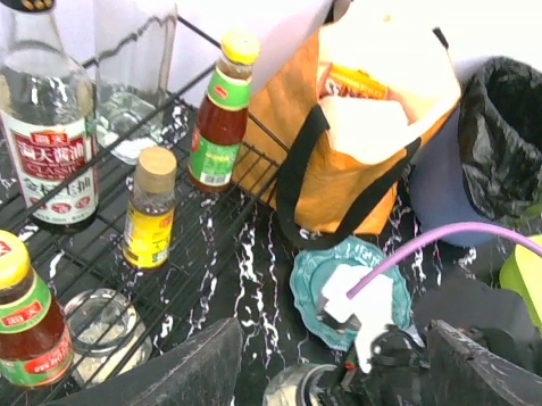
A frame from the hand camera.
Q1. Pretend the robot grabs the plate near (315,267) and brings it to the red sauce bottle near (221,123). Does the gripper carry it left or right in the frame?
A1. left

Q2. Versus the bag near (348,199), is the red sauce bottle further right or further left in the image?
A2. left

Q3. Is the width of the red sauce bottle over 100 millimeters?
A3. no

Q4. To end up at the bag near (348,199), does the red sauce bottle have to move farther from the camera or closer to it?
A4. farther

